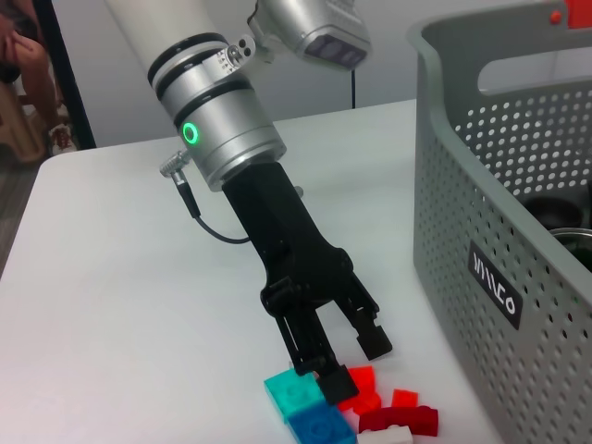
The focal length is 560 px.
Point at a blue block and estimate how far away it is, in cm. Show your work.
Location: (321, 425)
Edges: (289, 423), (347, 423)
Apparent span = 347 − 289 = 58 px
Physical span ≈ 3.6 cm
Depth = focal length × physical span ÷ apparent span = 560 × 3.6 ÷ 58 = 34.8 cm
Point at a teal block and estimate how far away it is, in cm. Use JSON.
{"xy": [294, 393], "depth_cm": 36.4}
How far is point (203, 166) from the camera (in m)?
0.354
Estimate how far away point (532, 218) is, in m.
0.254
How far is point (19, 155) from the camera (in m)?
2.266
